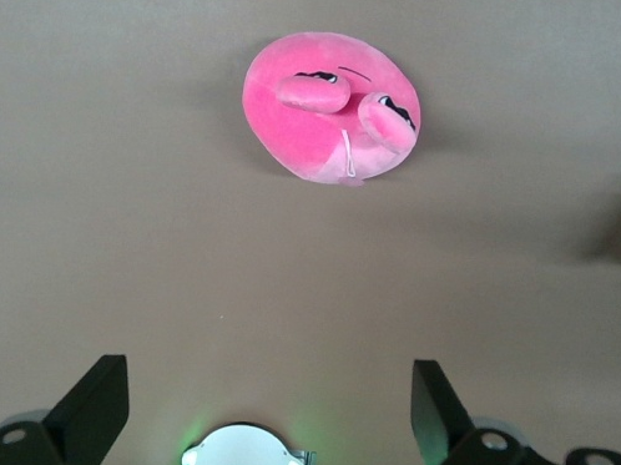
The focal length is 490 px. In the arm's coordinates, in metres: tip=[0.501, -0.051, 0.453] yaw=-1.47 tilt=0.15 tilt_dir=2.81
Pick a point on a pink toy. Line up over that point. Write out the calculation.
Pink toy: at (331, 107)
Going straight down, the gripper lands at: (314, 177)
Gap right in the picture ≈ 0.021 m
Gap up in the picture ≈ 0.087 m
Picture right, in the arm's axes = (cos(yaw), sin(yaw)) = (cos(-1.47), sin(-1.47)) = (0.101, -0.995)
Picture up, in the arm's axes = (-sin(yaw), cos(yaw)) = (0.995, 0.101)
Move = gap right × picture right + gap up × picture up = 0.021 × (0.101, -0.995) + 0.087 × (0.995, 0.101) = (0.089, -0.012) m
Goal = tip + move = (0.501, -0.051) + (0.089, -0.012) = (0.590, -0.063) m
Length of the move = √(0.089² + (-0.012)²) = 0.090 m
Lined up to begin with (within 0.02 m)? 0.090 ≥ 0.02, so no
